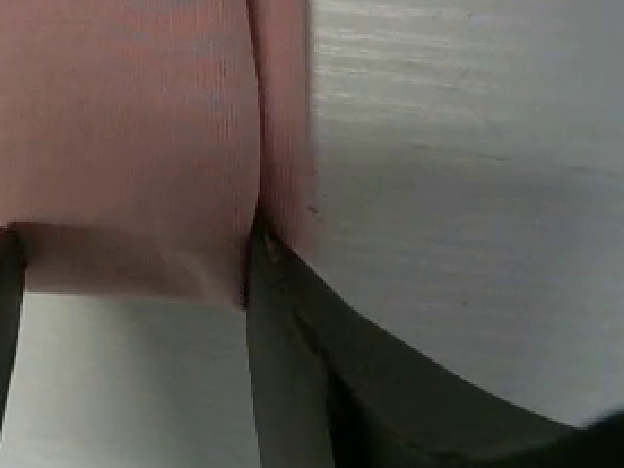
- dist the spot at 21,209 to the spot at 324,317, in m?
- 0.077 m
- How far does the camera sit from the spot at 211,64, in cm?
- 13.8 cm
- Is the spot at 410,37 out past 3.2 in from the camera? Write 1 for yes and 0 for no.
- 1
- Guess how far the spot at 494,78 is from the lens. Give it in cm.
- 13.3 cm
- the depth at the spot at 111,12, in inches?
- 5.4 in
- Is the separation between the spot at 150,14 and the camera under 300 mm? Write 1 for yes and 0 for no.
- 1
